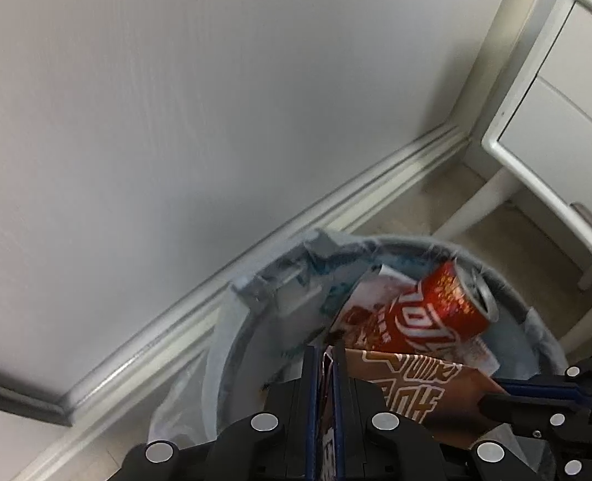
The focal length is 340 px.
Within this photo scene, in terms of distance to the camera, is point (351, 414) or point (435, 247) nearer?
point (351, 414)

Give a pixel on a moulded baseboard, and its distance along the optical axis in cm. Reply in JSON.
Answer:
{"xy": [183, 323], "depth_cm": 40.3}

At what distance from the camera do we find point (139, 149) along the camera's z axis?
226mm

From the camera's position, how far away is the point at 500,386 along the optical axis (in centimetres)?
13.8

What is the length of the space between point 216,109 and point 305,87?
0.329 ft

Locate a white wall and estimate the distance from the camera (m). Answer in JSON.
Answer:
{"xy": [163, 105], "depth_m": 0.215}

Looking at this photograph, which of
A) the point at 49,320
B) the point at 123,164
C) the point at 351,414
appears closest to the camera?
the point at 351,414

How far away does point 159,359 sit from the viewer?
0.38m

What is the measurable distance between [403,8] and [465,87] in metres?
0.41

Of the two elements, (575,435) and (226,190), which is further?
(226,190)

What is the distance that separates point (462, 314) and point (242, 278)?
0.14 meters

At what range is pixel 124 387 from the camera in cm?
35.5

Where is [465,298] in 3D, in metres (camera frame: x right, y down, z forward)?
(0.105, 0.035, 0.191)

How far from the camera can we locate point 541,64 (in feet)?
0.91

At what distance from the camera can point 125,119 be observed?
0.652ft

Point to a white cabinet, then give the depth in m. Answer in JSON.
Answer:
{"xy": [591, 145], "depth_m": 0.275}

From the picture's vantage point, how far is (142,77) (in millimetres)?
186

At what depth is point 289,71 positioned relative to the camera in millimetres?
277

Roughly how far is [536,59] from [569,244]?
0.57 metres

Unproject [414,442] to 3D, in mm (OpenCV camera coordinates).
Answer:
(26, 45, 64)
